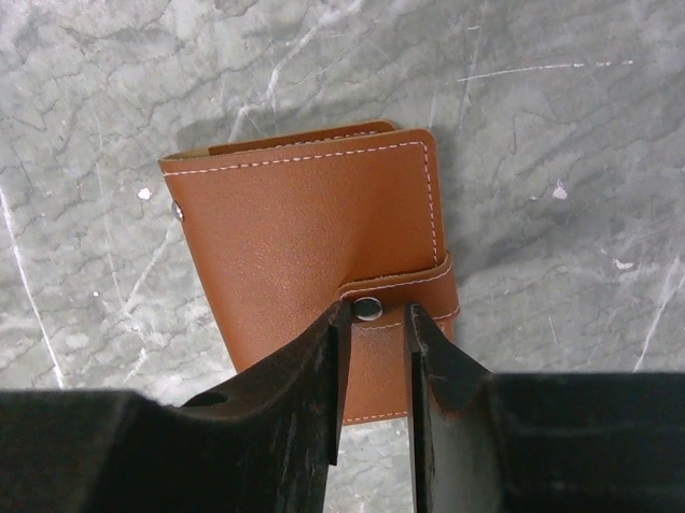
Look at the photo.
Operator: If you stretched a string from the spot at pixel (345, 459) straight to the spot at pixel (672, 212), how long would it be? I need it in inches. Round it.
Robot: about 6 in
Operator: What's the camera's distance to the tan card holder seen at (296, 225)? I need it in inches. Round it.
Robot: about 6 in
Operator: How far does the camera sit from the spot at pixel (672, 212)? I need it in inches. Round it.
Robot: about 5 in
